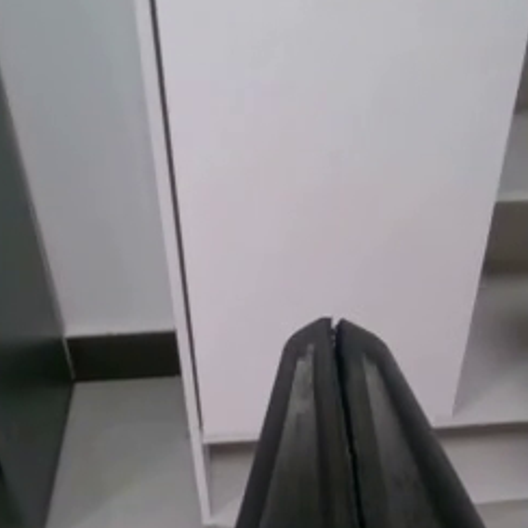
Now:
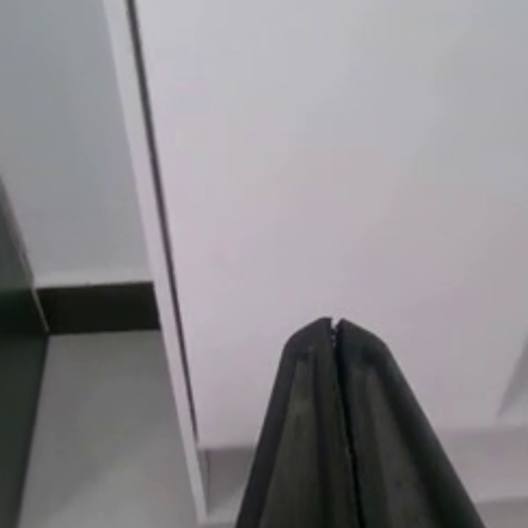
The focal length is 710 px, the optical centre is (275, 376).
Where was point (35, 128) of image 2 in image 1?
[74, 201]
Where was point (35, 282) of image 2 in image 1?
[66, 332]
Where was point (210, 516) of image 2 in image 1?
[213, 517]
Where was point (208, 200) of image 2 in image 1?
[212, 219]
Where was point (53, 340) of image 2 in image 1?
[77, 386]
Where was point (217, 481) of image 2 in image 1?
[218, 489]
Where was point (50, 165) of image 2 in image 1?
[84, 231]
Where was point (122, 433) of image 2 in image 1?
[137, 459]
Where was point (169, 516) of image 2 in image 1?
[178, 523]
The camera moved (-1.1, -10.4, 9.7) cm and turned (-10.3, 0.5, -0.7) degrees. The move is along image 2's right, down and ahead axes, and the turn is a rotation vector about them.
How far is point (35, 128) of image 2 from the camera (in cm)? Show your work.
In image 1: (74, 201)
Lens distortion: small
Corrected for the turn = (74, 201) rotated by (10.3, -0.5, 0.7) degrees = (57, 54)
Parallax in y = 54 - 128 = -74 px
Pixels from centre = 54 - 376 = -322 px
Depth = (focal length * move down - pixels from centre * move ahead) / parallax = (710 * (-10.4) - (-322) * 9.7) / (-74) = (-7384 - (-3123.4)) / (-74) = -4260.6 / (-74) = 57.6 cm
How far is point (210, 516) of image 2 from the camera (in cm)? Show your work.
In image 1: (213, 517)
Lens distortion: small
Corrected for the turn = (213, 517) rotated by (10.3, -0.5, 0.7) degrees = (207, 387)
Parallax in y = 387 - 516 = -129 px
Pixels from centre = 387 - 376 = 11 px
Depth = (focal length * move down - pixels from centre * move ahead) / parallax = (710 * (-10.4) - 11 * 9.7) / (-129) = (-7384 - 106.7) / (-129) = -7490.7 / (-129) = 58.1 cm
